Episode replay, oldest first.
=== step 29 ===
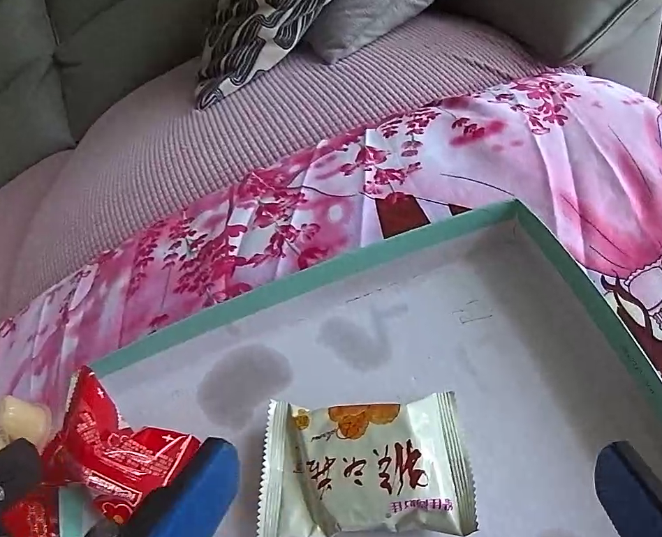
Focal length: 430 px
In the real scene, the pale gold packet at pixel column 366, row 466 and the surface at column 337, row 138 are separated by 29 centimetres, point to point.
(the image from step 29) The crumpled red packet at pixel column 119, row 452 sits 17 centimetres from the camera.
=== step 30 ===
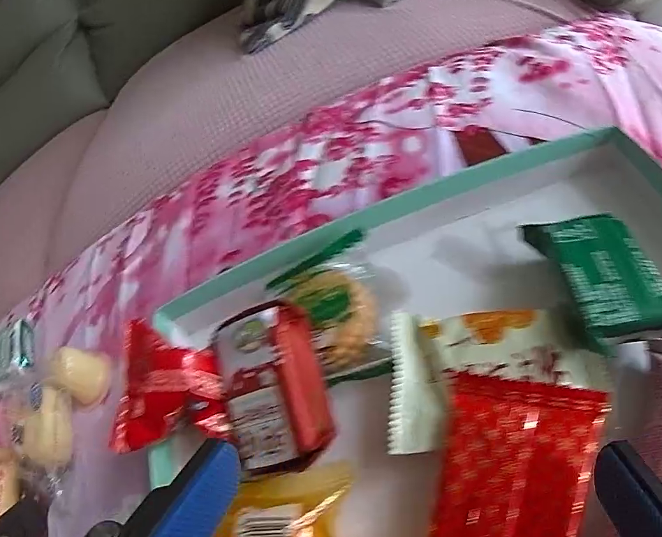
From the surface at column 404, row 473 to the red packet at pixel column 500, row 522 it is 5 centimetres.
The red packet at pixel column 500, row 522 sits 12 centimetres from the camera.
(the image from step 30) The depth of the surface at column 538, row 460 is 13 centimetres.
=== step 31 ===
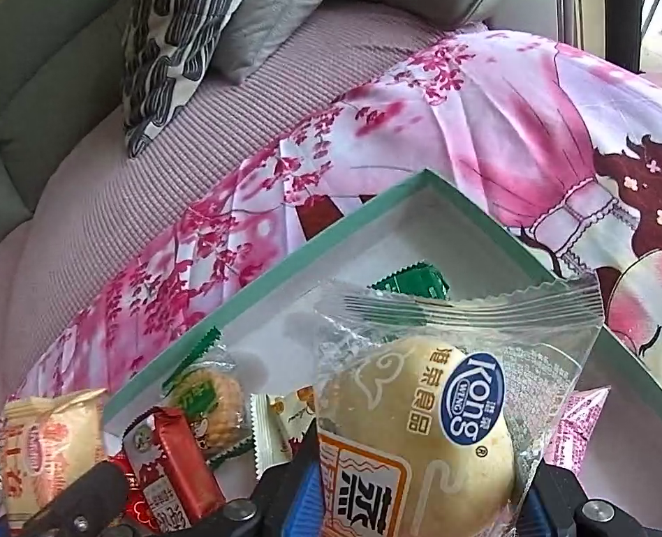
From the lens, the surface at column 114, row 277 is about 40 centimetres away.
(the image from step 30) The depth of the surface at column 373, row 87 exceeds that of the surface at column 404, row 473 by 19 centimetres.
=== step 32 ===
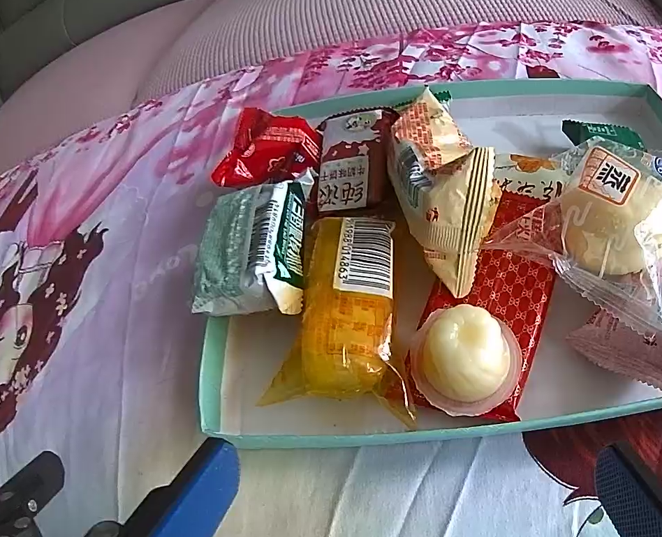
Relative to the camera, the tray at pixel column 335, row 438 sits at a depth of 18 centimetres.
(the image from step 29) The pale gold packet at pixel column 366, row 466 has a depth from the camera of 16 centimetres.
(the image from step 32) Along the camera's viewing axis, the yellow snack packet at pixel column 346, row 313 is 17 centimetres out.
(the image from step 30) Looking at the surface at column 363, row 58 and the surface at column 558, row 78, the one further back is the surface at column 363, row 58.
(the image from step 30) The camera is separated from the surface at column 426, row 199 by 22 centimetres.
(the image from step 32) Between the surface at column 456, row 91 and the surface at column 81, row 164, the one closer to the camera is the surface at column 456, row 91.
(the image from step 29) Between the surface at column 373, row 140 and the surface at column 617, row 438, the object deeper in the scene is the surface at column 373, row 140.
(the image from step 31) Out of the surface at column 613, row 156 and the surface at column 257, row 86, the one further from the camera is the surface at column 257, row 86.
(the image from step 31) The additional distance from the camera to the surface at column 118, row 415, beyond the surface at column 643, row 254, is 8 centimetres.
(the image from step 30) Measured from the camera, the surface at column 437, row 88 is 32 centimetres away.
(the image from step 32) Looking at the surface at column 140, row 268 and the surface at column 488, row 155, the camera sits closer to the surface at column 488, row 155.
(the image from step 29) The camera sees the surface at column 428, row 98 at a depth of 39 centimetres.
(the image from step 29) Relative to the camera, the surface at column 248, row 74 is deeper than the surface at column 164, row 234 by 12 centimetres.
